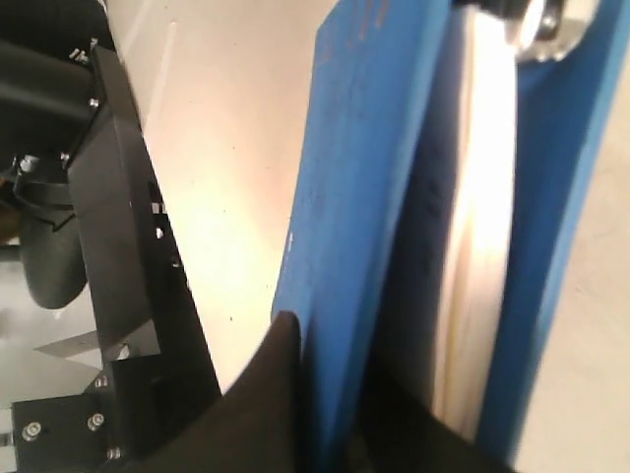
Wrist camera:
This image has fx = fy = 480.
Assess if the point at (172,431) is at a larger distance from the camera than the point at (95,342). (Y/N)

N.

How far from the camera would you say the point at (30,180) is, in inches?

Roughly 21.3 inches from the viewpoint.

the point at (233,139) further from lens than the point at (356,411)
(Y/N)

Y.

Find the distance between the point at (123,124) and the camera. (Unit: inches)

Depth: 18.1 inches.

Measure how far the point at (356,411) and the point at (172,431) are from each other. (Unit: inches)

Around 13.4 inches, point to point.

Tell me the distance from the viewpoint to the point at (40,27). (Unit: inches)

About 20.2 inches from the camera.

